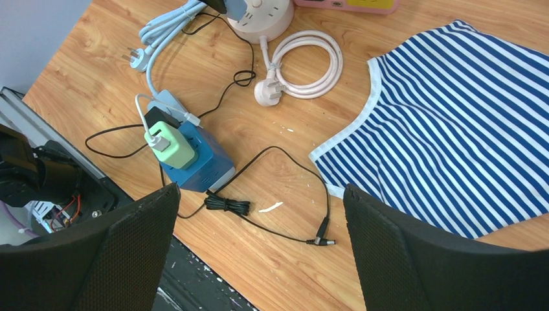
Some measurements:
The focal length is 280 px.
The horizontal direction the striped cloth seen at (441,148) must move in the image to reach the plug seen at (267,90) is left.
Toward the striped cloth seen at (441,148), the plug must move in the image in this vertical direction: down.
